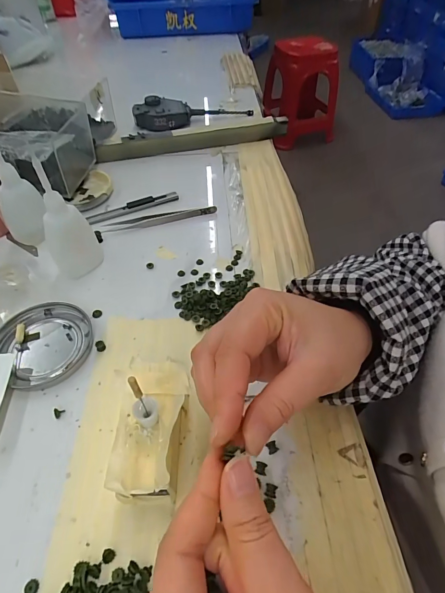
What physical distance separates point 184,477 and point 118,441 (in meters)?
0.051

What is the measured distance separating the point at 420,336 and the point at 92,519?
24.6 centimetres

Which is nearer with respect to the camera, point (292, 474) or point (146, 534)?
point (146, 534)

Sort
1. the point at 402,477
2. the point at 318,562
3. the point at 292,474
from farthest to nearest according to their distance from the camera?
the point at 402,477 → the point at 292,474 → the point at 318,562

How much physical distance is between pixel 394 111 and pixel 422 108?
0.179 metres

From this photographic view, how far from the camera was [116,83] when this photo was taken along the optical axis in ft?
3.294

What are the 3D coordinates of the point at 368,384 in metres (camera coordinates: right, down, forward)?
(0.092, 0.056, 0.218)

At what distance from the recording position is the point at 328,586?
0.187 metres

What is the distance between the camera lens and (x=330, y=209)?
74.76 inches

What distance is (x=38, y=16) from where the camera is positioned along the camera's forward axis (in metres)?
0.869

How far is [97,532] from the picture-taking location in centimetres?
20.3

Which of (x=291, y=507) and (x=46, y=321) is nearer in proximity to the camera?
(x=291, y=507)

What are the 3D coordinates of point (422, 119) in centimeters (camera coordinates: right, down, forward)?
(130.6, -115.6, 224.7)

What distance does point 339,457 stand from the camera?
229mm

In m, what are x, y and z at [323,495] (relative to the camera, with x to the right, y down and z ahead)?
(0.063, 0.124, 0.214)

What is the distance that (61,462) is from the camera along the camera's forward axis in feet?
0.745

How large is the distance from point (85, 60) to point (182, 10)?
271 mm

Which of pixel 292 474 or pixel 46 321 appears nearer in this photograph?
pixel 292 474

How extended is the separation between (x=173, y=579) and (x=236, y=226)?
31.7cm

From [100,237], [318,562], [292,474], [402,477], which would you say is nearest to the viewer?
[318,562]

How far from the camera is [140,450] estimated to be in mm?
203

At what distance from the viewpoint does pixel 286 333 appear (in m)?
0.191

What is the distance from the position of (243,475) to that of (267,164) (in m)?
0.397
